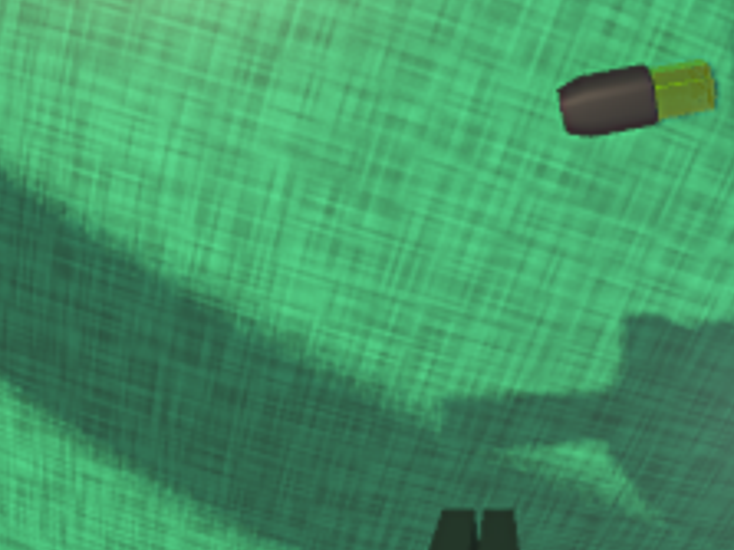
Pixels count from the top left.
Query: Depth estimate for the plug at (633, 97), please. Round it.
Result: approx. 0.18 metres
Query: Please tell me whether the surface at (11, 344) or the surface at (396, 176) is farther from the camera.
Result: the surface at (11, 344)
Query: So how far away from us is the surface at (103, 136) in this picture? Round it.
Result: approx. 0.21 metres
